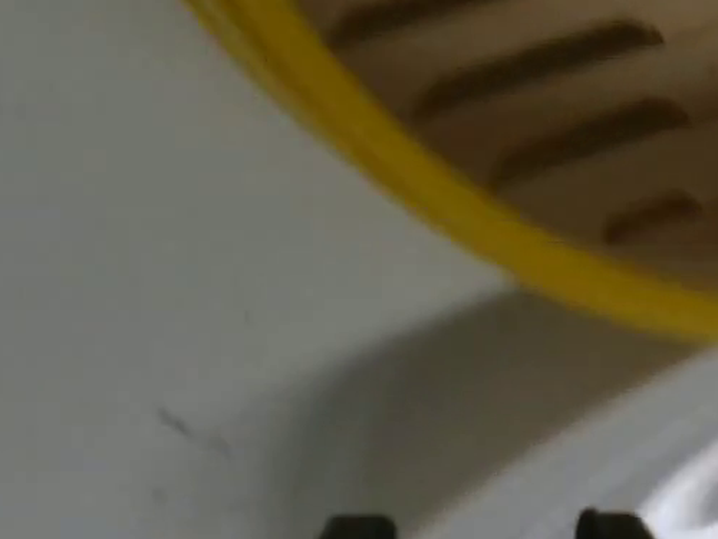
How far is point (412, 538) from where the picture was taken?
9.19 inches

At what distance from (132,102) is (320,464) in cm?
7.4

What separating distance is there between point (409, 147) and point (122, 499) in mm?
102

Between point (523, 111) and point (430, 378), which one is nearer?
point (523, 111)

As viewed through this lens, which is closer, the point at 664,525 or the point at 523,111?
the point at 523,111

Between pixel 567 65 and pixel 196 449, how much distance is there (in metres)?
0.095

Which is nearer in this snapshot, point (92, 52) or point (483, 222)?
point (483, 222)

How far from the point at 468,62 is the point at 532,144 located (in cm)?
1.8

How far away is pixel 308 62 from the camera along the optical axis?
160 millimetres

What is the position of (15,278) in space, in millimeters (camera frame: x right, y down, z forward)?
(-58, 1, 222)

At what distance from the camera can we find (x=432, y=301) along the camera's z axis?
239 mm

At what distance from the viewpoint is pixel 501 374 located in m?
0.244

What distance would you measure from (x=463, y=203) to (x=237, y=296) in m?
0.074

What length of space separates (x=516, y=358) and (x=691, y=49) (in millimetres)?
68

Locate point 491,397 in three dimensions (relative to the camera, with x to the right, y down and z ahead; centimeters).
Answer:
(2.5, 2.4, 24.4)

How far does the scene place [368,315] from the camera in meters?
0.237

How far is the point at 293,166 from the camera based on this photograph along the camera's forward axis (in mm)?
228

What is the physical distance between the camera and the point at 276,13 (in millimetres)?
158

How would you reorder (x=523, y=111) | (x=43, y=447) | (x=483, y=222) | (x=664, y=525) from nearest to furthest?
(x=483, y=222) < (x=523, y=111) < (x=43, y=447) < (x=664, y=525)

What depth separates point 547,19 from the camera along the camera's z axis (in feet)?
0.668

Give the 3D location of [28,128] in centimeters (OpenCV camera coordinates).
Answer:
(-5.4, -2.3, 21.7)

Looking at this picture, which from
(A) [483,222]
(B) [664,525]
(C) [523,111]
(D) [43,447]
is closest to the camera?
(A) [483,222]

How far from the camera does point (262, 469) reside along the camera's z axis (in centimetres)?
23.8
